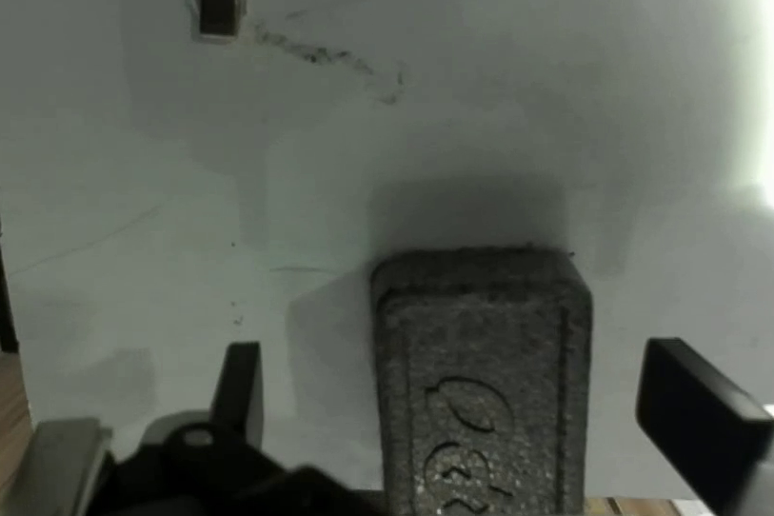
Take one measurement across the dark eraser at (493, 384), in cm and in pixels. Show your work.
Real size ≈ 4.5 cm
Endpoints: (378, 390), (587, 380)
Size in the image = √((587 − 378)² + (390 − 380)²) = 209 px
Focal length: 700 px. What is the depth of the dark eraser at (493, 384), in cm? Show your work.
Distance from the camera = focal length × real size / size in the image = 700 × 4.5 / 209 = 15.1 cm
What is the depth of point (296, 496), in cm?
9.1
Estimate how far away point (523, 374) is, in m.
0.151
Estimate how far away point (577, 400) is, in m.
0.151
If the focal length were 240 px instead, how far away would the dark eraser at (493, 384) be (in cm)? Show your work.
Distance from the camera = focal length × real size / size in the image = 240 × 4.5 / 209 = 5.2 cm
